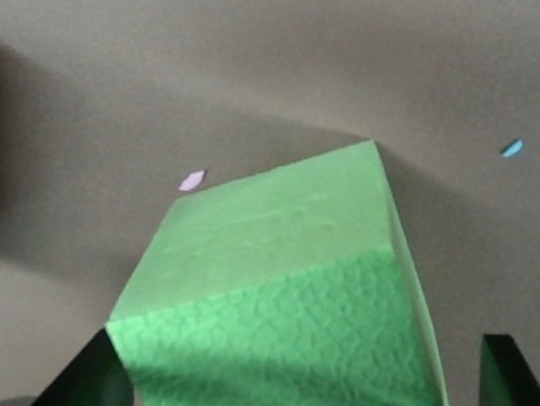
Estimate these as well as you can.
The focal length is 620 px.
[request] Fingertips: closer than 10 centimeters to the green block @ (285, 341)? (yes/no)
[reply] Yes.
